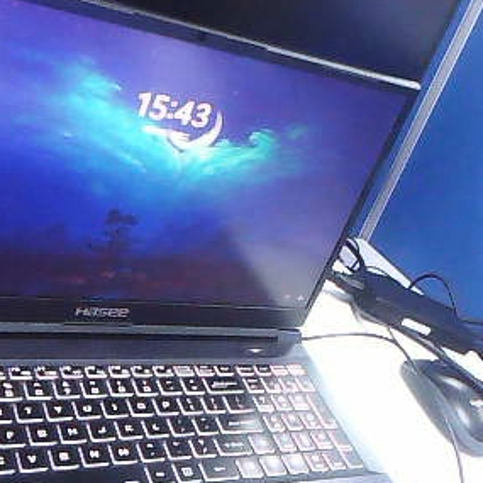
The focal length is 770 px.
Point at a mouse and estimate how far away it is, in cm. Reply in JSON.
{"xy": [460, 407], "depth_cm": 63.5}
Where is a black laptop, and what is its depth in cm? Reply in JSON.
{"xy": [90, 207], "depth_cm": 49.5}
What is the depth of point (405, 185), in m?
1.045
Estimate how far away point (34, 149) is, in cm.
45.6
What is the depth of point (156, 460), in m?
0.472
